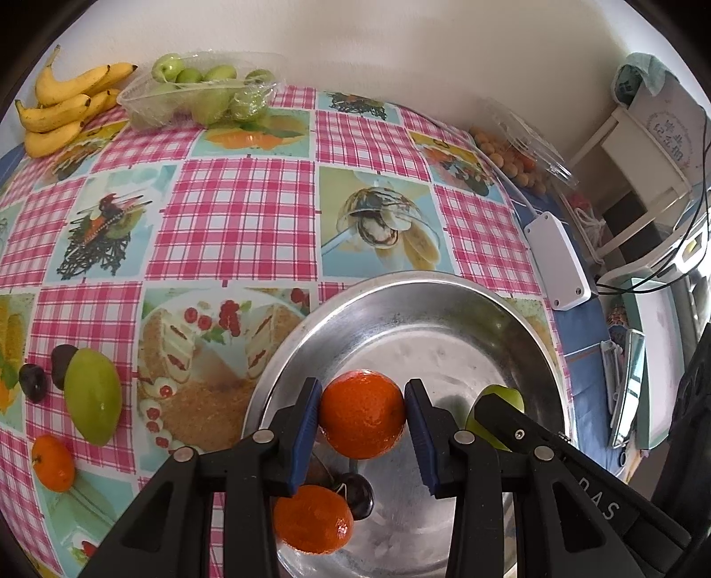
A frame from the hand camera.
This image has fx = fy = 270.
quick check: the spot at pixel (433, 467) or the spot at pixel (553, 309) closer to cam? The spot at pixel (433, 467).
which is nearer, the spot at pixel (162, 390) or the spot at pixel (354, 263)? The spot at pixel (162, 390).
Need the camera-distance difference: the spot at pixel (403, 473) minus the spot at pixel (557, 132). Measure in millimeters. About -200 mm.
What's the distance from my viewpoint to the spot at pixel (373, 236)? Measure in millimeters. About 212 mm.
